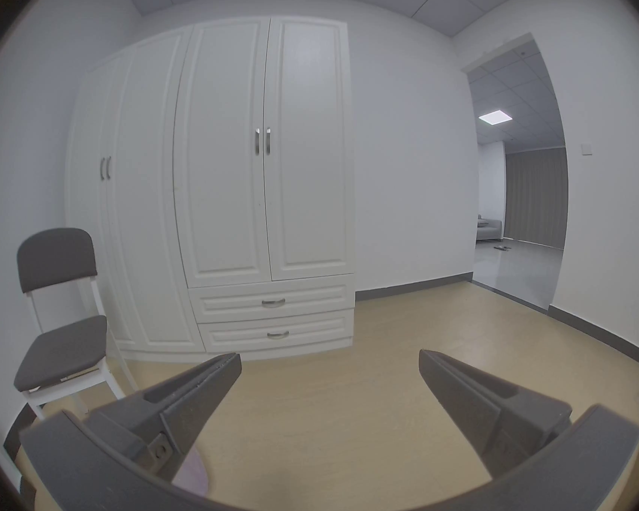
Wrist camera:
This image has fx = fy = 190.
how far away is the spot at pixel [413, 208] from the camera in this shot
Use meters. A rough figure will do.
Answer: approximately 1.54 meters
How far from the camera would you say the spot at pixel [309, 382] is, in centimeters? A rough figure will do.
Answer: approximately 80 centimeters
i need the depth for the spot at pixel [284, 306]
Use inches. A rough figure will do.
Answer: approximately 35 inches
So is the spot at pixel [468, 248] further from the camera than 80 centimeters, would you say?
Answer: yes
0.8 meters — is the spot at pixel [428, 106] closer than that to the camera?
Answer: no
